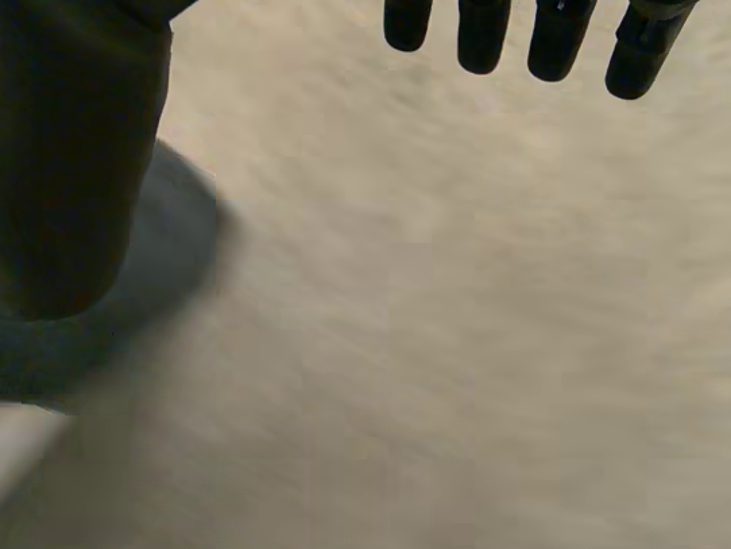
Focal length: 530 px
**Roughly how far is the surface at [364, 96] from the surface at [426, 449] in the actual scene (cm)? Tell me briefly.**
Close to 48.1 centimetres.

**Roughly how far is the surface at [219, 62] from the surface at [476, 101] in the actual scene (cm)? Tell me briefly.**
Close to 28.8 centimetres.

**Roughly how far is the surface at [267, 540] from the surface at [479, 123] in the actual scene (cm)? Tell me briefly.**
Close to 66.6 centimetres.

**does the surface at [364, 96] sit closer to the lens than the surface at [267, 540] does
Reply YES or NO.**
YES

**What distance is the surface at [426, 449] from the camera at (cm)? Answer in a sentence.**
It's roughly 74.9 centimetres from the lens.

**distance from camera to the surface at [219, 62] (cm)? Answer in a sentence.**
I'd say 57.7 centimetres.

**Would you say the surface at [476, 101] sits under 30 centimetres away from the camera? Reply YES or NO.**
NO

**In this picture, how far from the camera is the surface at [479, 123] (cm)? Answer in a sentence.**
It's roughly 59.9 centimetres from the lens.

